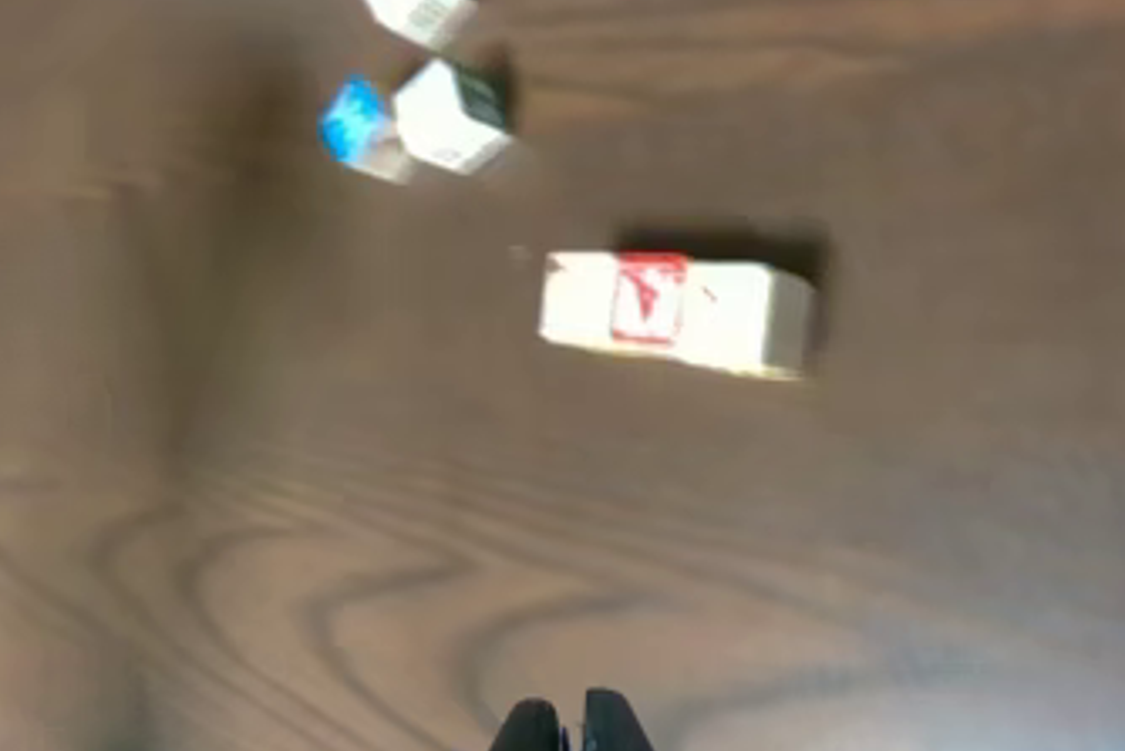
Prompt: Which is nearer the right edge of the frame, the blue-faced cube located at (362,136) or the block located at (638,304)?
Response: The block

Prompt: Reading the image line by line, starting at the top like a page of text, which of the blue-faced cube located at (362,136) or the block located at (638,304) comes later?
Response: The block

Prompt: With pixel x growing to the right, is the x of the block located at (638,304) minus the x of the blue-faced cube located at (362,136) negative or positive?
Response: Positive

